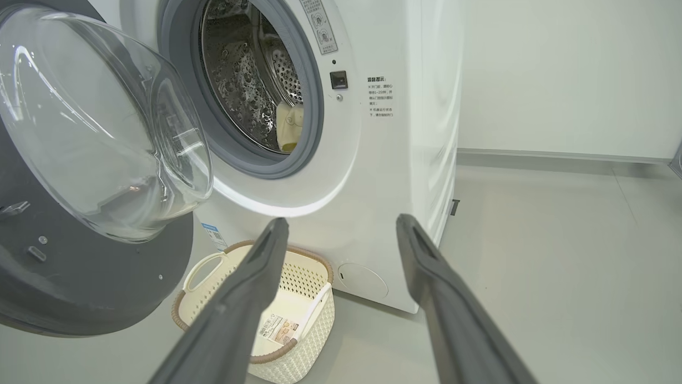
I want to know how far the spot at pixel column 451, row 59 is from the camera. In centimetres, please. 45.3 centimetres.
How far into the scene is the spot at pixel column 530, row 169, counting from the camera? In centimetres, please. 92.3 centimetres.
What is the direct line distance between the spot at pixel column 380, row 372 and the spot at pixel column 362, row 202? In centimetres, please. 30.9 centimetres.
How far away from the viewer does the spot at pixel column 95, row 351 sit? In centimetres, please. 60.7 centimetres.
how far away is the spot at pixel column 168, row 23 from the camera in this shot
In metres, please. 0.409 metres.
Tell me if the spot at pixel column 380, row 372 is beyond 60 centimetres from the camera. No.
